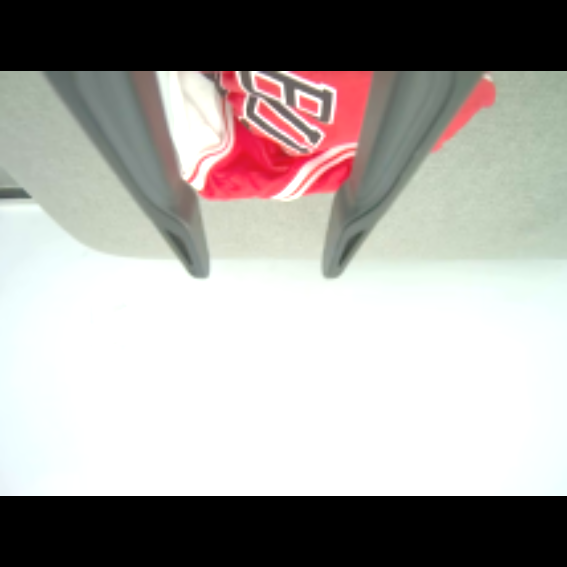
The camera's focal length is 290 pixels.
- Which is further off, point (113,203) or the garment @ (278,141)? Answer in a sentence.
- Of point (113,203) and the garment @ (278,141), the camera is farther from point (113,203).
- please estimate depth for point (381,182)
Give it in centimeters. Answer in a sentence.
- Point (381,182) is at a depth of 7.2 centimetres.
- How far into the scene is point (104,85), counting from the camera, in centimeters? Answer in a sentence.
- From the lens, point (104,85) is about 5.1 centimetres away.
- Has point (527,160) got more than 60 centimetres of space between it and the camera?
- No
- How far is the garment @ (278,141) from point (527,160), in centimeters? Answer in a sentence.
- Going straight from the garment @ (278,141) to point (527,160) covers 28.0 centimetres.
